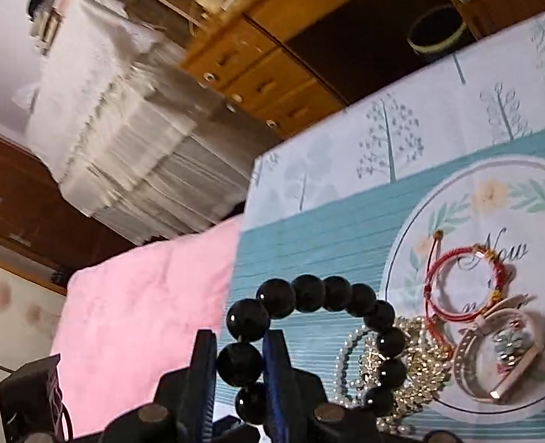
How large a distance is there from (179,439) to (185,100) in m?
1.363

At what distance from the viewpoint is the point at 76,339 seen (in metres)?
1.416

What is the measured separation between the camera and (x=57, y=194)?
302.4 centimetres

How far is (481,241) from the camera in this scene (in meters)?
0.258

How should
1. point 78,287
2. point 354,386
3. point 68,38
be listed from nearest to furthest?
1. point 354,386
2. point 68,38
3. point 78,287

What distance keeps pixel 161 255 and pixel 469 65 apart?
0.923 meters

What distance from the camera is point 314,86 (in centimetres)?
115.7

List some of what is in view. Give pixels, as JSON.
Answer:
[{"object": "black bead bracelet", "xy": [320, 296]}, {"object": "pinkish bangle", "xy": [498, 363]}]

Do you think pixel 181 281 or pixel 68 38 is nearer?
pixel 181 281

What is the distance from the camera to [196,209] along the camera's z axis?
1824 millimetres

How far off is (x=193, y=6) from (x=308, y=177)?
3.768 feet

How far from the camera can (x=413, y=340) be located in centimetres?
26.4

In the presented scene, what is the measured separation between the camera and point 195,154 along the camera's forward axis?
4.780ft

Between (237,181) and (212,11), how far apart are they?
724mm

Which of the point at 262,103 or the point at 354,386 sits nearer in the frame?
the point at 354,386

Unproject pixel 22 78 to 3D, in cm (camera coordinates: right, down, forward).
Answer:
(-173.2, -105.3, 207.8)

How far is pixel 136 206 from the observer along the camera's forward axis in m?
1.969

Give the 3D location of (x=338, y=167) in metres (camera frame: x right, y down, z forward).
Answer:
(0.077, -0.063, 0.430)
